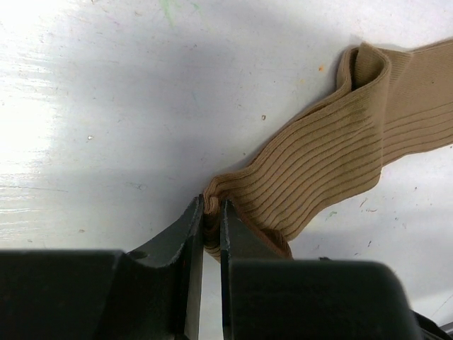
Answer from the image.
**What is the depth gap between the gripper fingertips and the ribbed tan-brown fabric sock, along the approach direction only? Answer in a sentence.**
The approach depth from the fingertips to the ribbed tan-brown fabric sock is about 7.2 centimeters.

**need to line the fingers up with the ribbed tan-brown fabric sock, which way, left or right? Answer in a sentence.**
Aligning the TCP with the ribbed tan-brown fabric sock requires a shift to the right.

